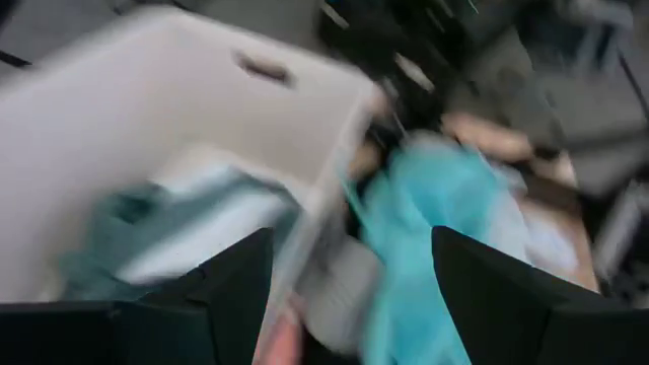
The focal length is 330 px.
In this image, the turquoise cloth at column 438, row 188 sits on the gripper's right.
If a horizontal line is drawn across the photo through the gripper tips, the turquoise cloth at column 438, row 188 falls above it.
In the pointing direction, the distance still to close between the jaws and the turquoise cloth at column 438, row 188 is 0.261 metres.
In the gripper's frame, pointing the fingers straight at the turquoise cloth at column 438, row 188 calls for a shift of 0.118 metres to the right and 0.077 metres down.
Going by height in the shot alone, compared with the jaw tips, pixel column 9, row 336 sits lower.
